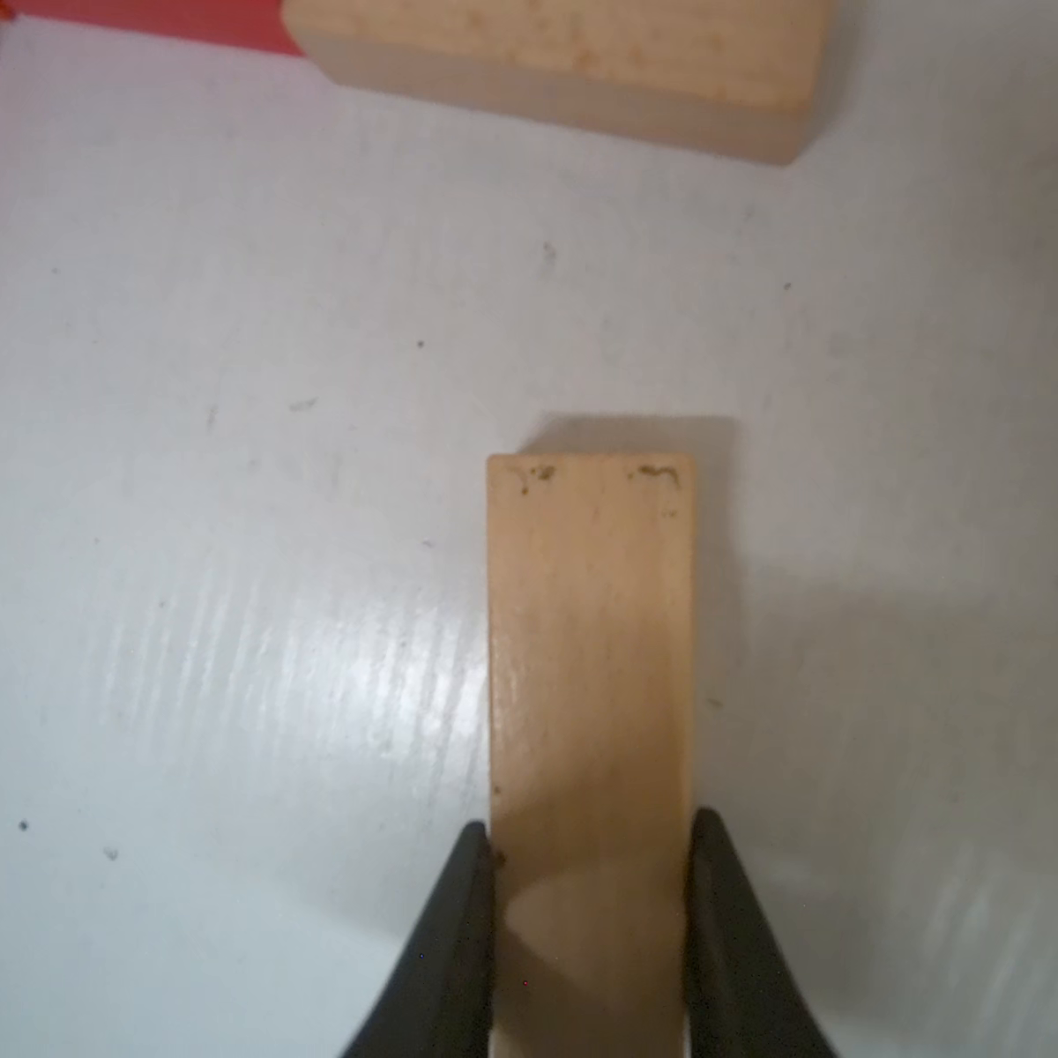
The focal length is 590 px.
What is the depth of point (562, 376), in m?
0.097
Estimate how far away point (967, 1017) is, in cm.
9.8
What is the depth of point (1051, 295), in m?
0.087
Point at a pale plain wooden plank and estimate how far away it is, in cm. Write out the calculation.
Position in the image: (589, 519)
Opposite edges: (491, 756), (690, 756)
Size in the image = 690 - 491 = 199 px
Physical size ≈ 2.8 cm
Distance = focal length × physical size / size in the image = 590 × 2.8 / 199 = 8.3 cm
